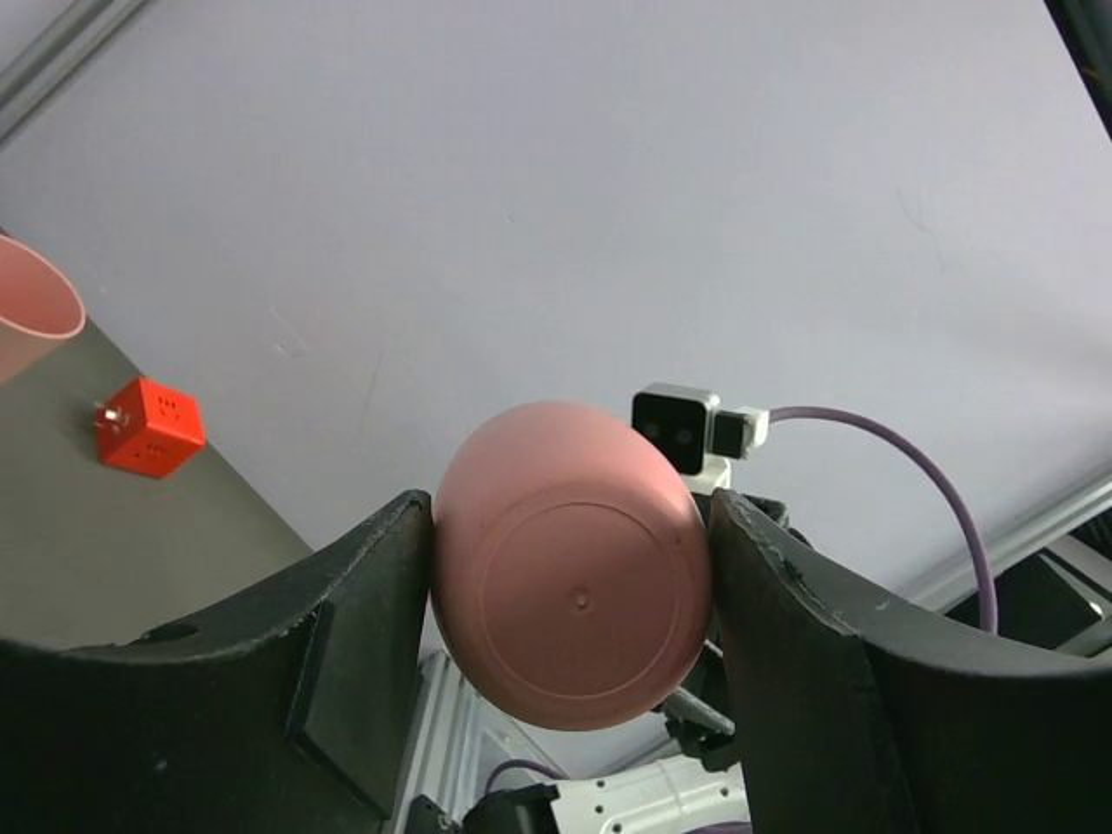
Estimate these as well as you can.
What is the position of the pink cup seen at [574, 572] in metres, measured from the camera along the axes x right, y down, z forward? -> [0.002, 0.029, 0.129]
